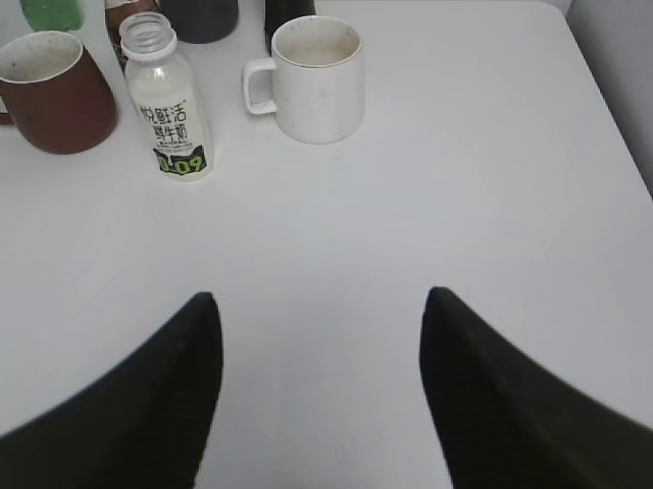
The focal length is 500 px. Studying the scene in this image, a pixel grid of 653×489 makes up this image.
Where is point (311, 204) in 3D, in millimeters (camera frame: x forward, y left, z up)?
(432, 15, 19)

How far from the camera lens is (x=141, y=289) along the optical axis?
38.4 cm

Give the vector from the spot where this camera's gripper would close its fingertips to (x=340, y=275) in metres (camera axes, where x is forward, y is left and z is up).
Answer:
(0.269, -0.010, -0.013)

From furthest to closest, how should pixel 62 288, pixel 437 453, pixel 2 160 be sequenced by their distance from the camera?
pixel 2 160, pixel 62 288, pixel 437 453

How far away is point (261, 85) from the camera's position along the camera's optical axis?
0.533 meters

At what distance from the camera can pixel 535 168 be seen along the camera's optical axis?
1.488 feet

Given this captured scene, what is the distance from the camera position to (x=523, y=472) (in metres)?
0.067

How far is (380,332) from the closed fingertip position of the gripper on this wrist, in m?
0.248

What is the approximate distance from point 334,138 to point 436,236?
13.8 centimetres

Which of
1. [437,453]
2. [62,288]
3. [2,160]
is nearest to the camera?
[437,453]

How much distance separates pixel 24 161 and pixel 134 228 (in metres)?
0.143

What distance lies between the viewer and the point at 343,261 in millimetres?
397

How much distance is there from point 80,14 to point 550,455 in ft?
2.304

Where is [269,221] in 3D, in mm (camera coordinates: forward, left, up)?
(421, 50, 4)

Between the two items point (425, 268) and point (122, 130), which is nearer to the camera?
point (425, 268)

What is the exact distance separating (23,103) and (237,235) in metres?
0.213

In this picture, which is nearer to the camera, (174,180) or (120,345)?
(120,345)

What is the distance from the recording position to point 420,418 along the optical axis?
326mm

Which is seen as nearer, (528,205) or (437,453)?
(437,453)

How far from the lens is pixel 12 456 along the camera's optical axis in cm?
6.1

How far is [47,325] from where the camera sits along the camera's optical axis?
367mm

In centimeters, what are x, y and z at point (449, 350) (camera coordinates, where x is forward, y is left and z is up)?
(9.9, -2.4, -2.5)

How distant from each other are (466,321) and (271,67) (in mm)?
382

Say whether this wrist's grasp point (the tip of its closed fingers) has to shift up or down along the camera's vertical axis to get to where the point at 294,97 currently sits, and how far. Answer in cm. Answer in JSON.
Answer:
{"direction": "up", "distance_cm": 13.9}

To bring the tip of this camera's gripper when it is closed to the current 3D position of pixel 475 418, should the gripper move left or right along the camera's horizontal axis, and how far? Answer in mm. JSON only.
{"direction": "right", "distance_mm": 26}

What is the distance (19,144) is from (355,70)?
1.072ft

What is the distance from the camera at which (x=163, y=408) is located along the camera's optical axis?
81 millimetres
